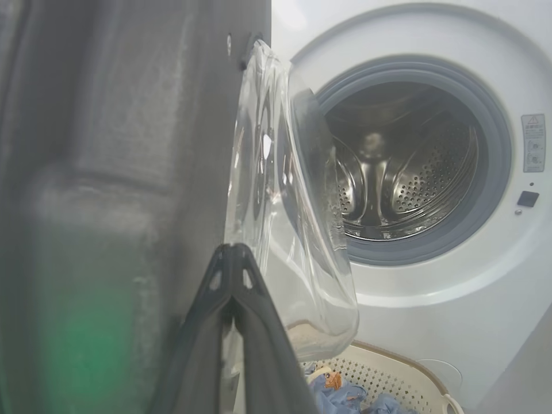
The spot at pixel <417, 165> sits 49.6 cm from the camera.
The 3D distance between the spot at pixel <417, 165> and the spot at pixel <520, 324> comes to 32.6 cm.
From the camera, the spot at pixel <413, 341> is more distant than the spot at pixel <431, 32> by 15.6 cm.
Measured from the camera, the spot at pixel <329, 26> is 42.2 cm away.
The spot at pixel <520, 324> lies at roughly 50.5 cm from the camera.
Measured from the camera, the spot at pixel <525, 77> is 40.7 cm away.
The camera sees the spot at pixel <548, 234> at a depth of 45.2 cm.
